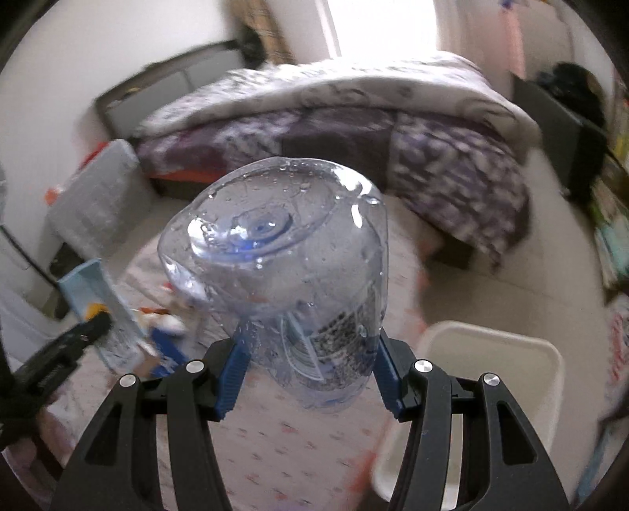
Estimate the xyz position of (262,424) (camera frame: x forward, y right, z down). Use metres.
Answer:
(0.229, -0.055, 0.189)

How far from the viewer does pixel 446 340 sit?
252mm

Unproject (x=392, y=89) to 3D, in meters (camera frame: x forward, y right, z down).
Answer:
(0.420, 0.187, -0.384)

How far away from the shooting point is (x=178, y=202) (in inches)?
47.37

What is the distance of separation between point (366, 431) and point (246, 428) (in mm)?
137

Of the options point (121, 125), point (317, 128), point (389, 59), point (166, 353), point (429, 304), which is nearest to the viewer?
point (166, 353)

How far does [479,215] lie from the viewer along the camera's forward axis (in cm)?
34.7

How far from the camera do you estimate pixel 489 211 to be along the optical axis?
0.336m

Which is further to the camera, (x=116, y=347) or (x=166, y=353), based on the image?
(x=166, y=353)

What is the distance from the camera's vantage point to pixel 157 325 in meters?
0.315

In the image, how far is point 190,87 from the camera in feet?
4.630

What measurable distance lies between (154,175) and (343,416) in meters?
1.400

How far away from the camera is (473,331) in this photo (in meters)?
0.235

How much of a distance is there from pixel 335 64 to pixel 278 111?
2.869ft

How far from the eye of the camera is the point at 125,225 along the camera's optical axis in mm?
1130

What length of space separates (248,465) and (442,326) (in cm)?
28.1

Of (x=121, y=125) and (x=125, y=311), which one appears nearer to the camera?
(x=125, y=311)

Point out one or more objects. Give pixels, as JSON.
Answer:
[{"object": "clear plastic water bottle", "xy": [282, 275]}, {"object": "white bin", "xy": [522, 373]}]
